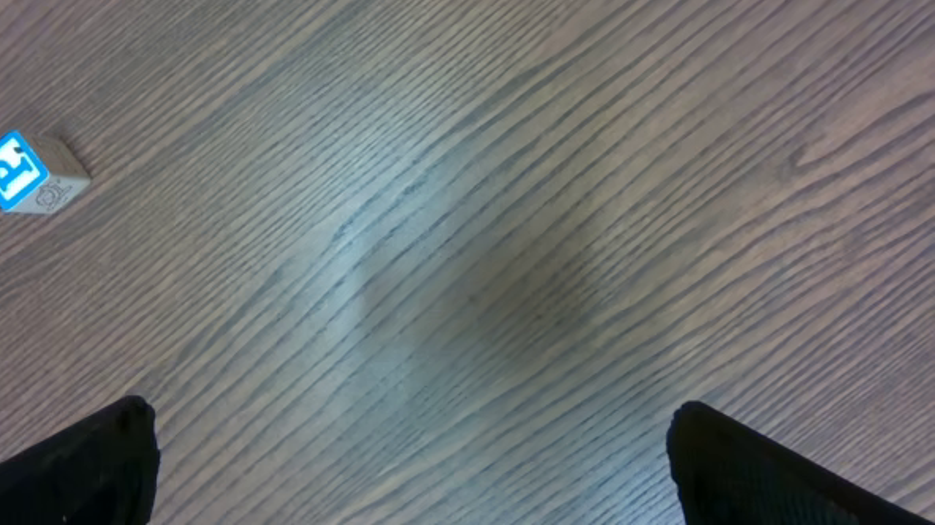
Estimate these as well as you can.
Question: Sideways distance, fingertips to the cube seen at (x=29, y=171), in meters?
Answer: From here, 0.194 meters to the left.

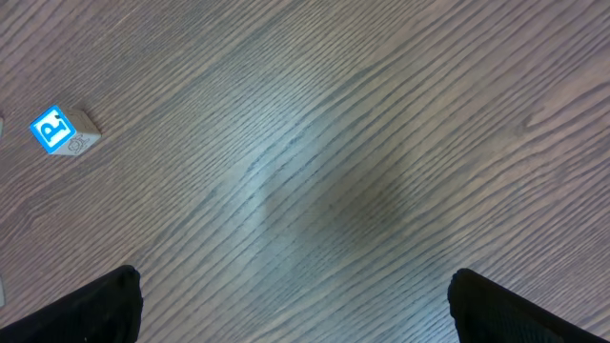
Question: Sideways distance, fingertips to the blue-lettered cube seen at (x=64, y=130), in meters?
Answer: From here, 0.194 meters to the left.

